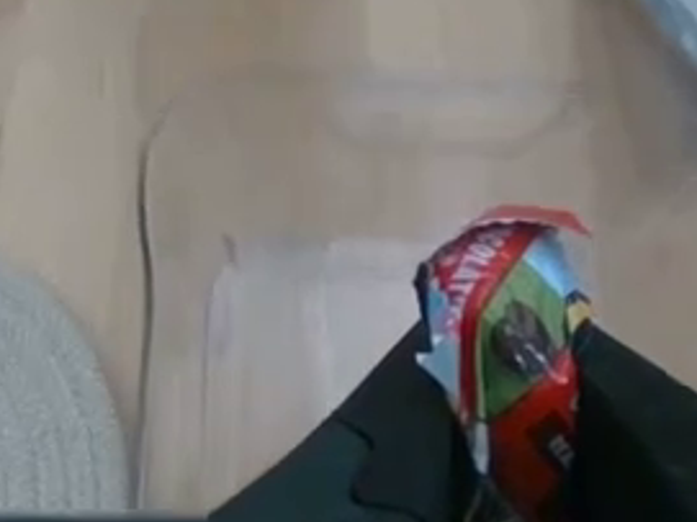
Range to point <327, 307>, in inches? 12.4 inches.
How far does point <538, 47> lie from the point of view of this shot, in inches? 14.0 inches.
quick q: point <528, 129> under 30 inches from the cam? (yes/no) Yes.
